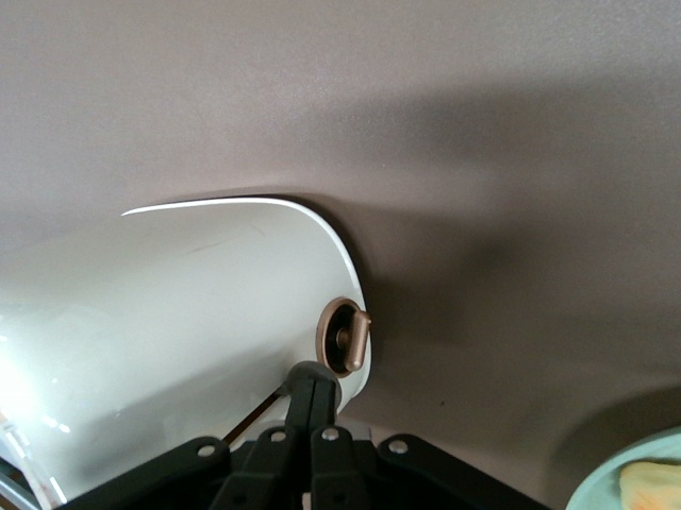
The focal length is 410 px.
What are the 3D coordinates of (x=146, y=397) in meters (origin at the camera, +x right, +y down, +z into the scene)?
(-0.061, 0.044, 0.125)

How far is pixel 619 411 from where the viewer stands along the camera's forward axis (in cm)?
18.8

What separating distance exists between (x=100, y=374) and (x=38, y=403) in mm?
16

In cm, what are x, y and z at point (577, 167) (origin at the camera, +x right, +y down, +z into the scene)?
(9.4, -3.6, 16.4)

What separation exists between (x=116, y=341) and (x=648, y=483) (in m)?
0.217

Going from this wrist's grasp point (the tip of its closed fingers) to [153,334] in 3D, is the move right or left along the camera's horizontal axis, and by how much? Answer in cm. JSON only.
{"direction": "left", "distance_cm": 5.3}

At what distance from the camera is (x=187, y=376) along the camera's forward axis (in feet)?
0.442

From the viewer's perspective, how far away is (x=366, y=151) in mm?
209

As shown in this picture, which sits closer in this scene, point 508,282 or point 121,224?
point 508,282

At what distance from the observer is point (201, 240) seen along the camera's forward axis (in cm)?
18.1

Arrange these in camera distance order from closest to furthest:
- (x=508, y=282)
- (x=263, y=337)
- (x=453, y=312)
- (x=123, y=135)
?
(x=263, y=337), (x=508, y=282), (x=453, y=312), (x=123, y=135)

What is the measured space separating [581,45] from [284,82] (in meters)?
0.139

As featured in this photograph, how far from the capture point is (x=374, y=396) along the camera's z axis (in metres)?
0.267

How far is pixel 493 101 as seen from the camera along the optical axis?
0.563 ft

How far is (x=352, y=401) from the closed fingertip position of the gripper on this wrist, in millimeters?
133

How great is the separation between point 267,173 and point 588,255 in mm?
175

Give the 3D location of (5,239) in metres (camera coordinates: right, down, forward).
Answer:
(-0.414, -0.020, 0.496)

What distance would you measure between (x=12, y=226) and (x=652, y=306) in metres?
0.601

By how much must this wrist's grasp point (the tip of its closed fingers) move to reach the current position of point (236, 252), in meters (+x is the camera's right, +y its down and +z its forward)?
(-0.037, -0.055, 0.024)

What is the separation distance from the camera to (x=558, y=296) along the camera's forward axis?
186mm

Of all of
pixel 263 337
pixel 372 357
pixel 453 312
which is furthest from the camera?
pixel 372 357

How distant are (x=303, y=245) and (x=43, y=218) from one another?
1.221 ft

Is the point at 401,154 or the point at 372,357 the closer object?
the point at 401,154

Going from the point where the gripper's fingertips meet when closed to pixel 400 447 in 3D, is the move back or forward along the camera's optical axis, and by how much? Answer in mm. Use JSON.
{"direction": "back", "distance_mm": 51}

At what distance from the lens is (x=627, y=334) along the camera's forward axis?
176 millimetres

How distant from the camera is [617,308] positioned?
0.572ft
